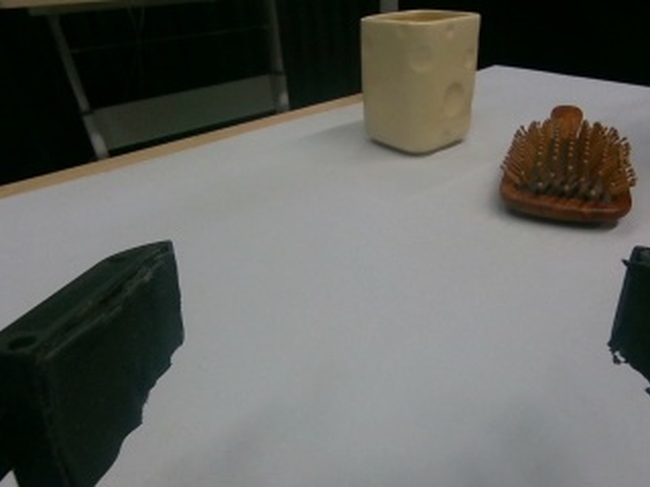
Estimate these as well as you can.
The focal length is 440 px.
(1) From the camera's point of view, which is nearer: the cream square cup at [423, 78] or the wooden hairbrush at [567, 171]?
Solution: The closer one is the wooden hairbrush.
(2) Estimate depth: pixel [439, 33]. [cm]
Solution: About 34.1 cm.
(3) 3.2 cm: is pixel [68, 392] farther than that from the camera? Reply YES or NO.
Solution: YES
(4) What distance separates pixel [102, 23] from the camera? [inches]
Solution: About 61.8 in from the camera.
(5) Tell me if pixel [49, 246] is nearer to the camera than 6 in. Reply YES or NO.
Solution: NO
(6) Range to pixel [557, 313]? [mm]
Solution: It's 211 mm away.
